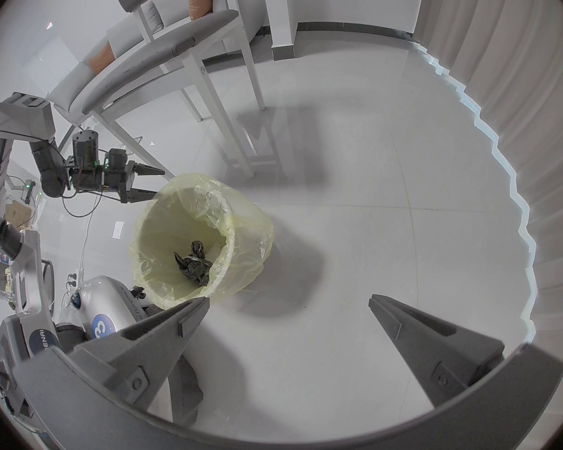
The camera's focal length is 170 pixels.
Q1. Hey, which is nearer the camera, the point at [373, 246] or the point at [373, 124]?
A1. point at [373, 246]

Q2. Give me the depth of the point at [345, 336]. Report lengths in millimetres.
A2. 390

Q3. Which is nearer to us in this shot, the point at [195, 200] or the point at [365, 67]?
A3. point at [195, 200]

